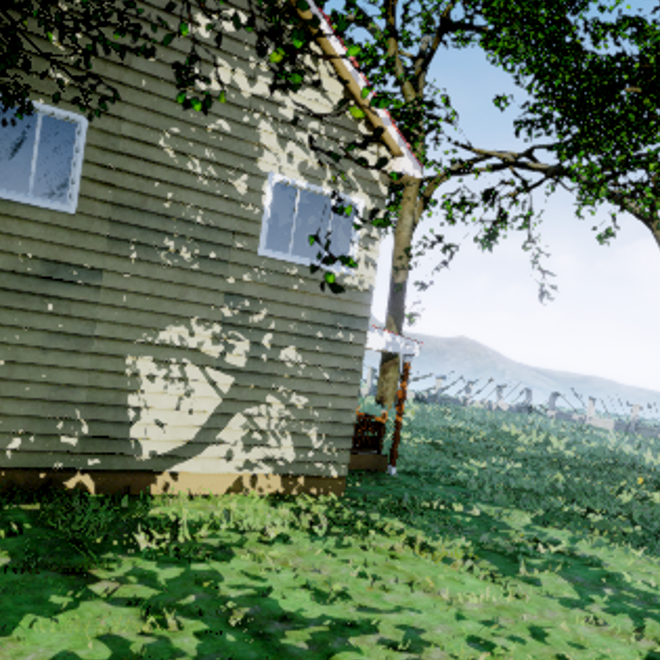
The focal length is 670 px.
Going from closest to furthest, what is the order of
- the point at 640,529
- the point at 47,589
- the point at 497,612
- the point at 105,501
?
the point at 47,589
the point at 497,612
the point at 105,501
the point at 640,529

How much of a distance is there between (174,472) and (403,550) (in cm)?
387

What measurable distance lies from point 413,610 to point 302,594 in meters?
1.20

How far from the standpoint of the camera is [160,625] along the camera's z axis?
5.74m

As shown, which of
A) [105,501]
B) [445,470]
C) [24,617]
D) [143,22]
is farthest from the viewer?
[445,470]

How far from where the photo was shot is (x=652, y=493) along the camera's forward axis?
17278 millimetres

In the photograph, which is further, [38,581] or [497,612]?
[497,612]

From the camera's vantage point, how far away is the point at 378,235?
41.6 feet

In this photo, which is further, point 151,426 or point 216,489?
point 216,489

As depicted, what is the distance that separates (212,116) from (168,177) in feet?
4.14

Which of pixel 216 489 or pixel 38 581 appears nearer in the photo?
pixel 38 581

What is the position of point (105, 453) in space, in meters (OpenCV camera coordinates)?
(-3.44, 1.91, 10.01)

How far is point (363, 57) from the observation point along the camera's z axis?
2818 centimetres

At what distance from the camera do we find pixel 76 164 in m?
9.65

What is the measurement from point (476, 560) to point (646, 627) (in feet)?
7.50

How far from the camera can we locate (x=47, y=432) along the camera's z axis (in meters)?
9.51

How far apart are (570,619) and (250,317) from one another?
21.4 ft

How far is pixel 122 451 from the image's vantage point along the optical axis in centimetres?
1013

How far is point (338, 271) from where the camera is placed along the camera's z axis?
1223 centimetres

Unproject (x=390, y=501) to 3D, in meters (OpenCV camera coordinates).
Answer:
(1.07, 3.11, 11.95)

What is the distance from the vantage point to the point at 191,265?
10666mm

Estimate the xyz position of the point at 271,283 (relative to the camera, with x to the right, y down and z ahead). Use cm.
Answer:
(-103, -76, 1147)

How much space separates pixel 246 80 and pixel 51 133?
3272 mm
